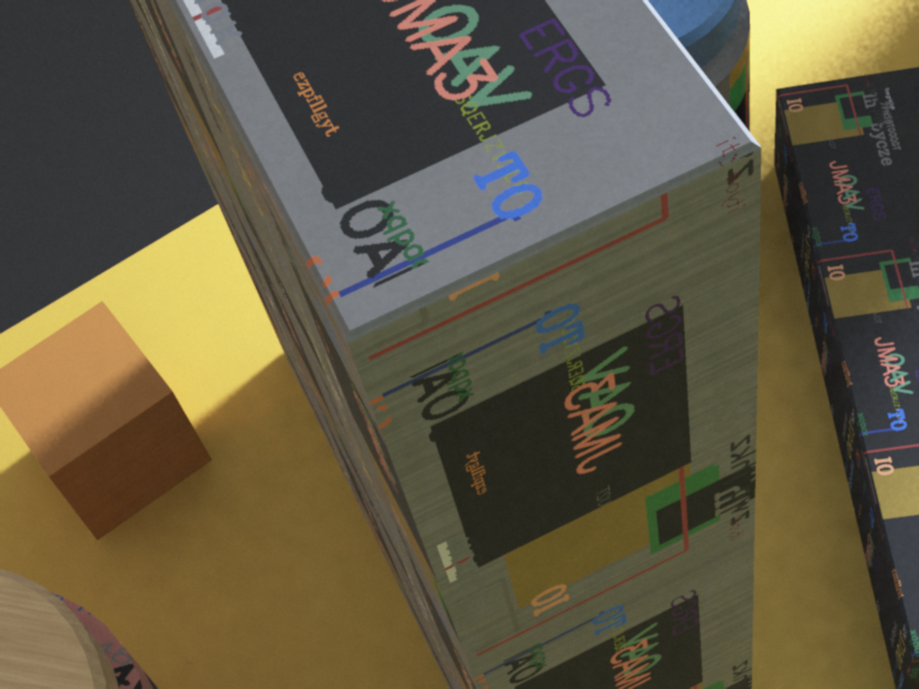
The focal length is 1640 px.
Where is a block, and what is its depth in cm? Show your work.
Location: (100, 420)
Endpoints: (44, 339), (155, 498)
Span in the image = √((155 - 44)² + (498 - 339)²) = 194 px
Real span ≈ 5.8 cm
Depth = focal length · real span / span in the image = 1640 · 5.8 / 194 = 49.0 cm
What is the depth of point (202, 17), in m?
0.20
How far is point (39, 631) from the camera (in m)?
0.35
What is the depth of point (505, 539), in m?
0.23
